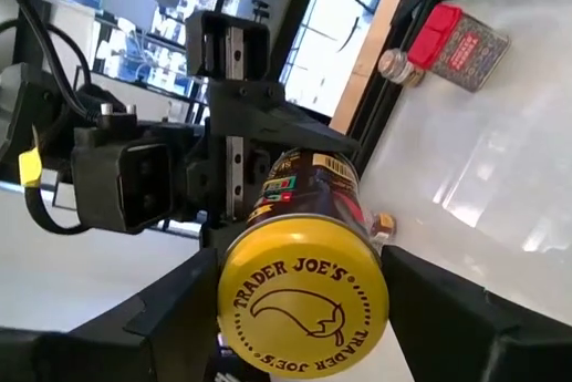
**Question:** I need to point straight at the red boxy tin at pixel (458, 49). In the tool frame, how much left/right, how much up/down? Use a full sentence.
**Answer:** Move the gripper 191 millimeters to the right and 73 millimeters up.

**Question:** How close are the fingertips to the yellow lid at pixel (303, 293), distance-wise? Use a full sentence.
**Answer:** Measured from the fingertips, the yellow lid at pixel (303, 293) is 20 millimeters away.

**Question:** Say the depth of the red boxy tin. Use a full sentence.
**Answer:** In this image, the depth of the red boxy tin is roughly 380 millimeters.

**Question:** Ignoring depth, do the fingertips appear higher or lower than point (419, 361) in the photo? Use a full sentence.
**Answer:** The fingertips are higher in the photo.

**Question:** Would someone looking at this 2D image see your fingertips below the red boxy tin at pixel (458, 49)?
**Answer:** Yes.

